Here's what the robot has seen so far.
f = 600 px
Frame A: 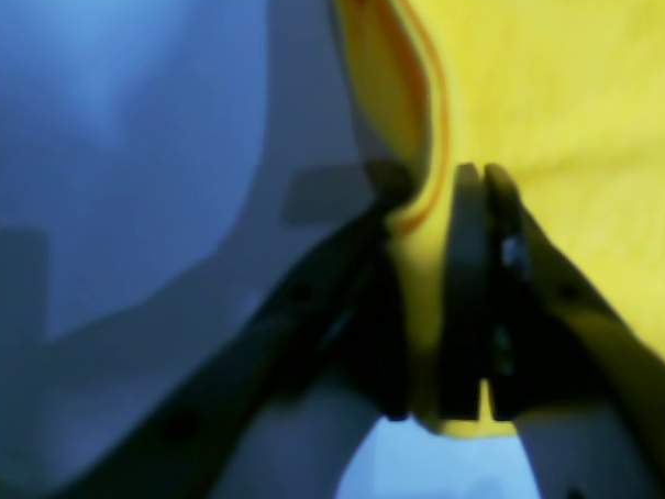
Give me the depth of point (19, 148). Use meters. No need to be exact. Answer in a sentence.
Relative to the camera, point (19, 148) sits at a depth of 0.13m.

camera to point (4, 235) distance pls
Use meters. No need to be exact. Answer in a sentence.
Point (4, 235) is at a depth of 0.13m.

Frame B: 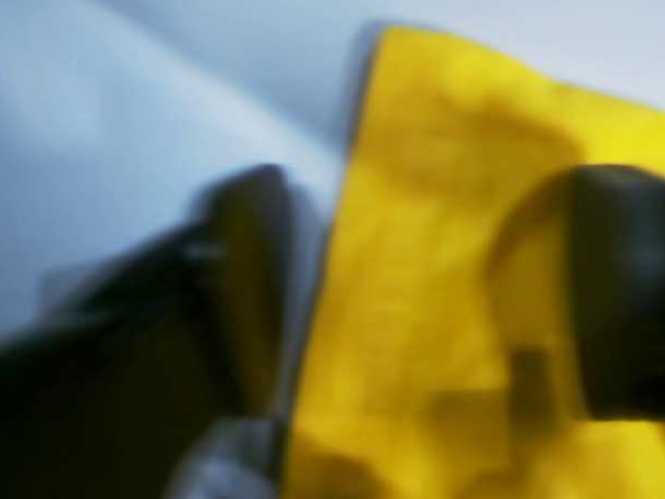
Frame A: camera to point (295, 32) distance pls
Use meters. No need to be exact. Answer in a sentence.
The estimated depth of point (295, 32) from the camera is 0.13m.

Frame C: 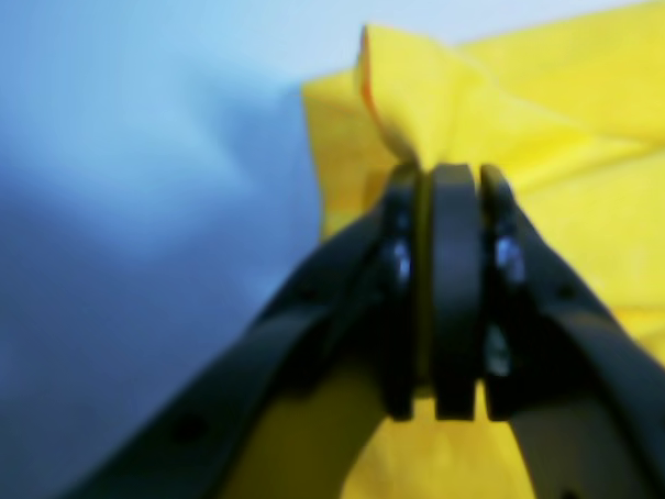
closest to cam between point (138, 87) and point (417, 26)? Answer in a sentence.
Comparing point (138, 87) and point (417, 26), the smaller distance from the camera belongs to point (417, 26).

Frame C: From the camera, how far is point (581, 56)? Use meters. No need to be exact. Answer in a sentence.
The range from the camera to point (581, 56) is 0.18m.

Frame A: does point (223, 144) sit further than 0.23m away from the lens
No.

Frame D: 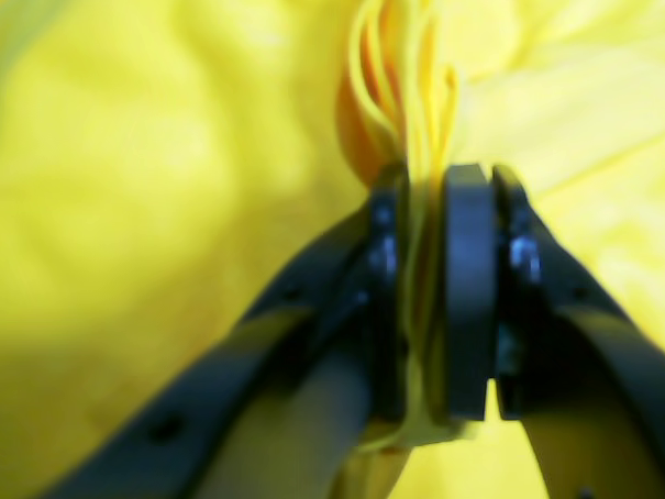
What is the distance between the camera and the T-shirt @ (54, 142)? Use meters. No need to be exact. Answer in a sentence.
The T-shirt @ (54, 142) sits 0.17m from the camera.

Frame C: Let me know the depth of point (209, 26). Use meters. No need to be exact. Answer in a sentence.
The estimated depth of point (209, 26) from the camera is 0.22m.

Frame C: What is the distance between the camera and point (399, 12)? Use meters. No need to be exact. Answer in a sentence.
The z-distance from the camera to point (399, 12) is 0.20m.

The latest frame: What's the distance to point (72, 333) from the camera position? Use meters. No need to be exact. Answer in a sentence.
From where the picture was taken, point (72, 333) is about 0.17m away.

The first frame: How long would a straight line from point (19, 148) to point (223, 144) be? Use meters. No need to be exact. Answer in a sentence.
distance from point (19, 148) to point (223, 144) is roughly 0.04m

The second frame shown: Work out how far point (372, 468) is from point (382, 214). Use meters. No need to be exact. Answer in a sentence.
The distance of point (372, 468) from point (382, 214) is about 0.05m.

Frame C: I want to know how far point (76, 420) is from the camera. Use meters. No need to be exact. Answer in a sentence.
The range from the camera to point (76, 420) is 0.25m.

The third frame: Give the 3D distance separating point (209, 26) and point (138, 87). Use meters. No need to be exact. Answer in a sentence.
Point (209, 26) and point (138, 87) are 0.03m apart.

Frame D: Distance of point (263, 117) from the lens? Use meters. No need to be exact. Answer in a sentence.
The distance from the camera to point (263, 117) is 0.16m.

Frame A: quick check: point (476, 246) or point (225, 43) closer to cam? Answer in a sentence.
Of point (476, 246) and point (225, 43), the camera is closer to point (476, 246).

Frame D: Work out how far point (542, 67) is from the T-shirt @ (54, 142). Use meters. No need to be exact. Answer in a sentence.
distance from point (542, 67) to the T-shirt @ (54, 142) is roughly 0.14m

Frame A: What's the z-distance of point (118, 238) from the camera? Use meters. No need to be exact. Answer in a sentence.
The range from the camera to point (118, 238) is 0.13m.

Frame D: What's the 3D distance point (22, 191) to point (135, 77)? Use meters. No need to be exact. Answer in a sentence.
Measured point to point, point (22, 191) and point (135, 77) are 0.04m apart.

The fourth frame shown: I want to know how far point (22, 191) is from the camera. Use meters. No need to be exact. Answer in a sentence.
Point (22, 191) appears at a camera distance of 0.17m.

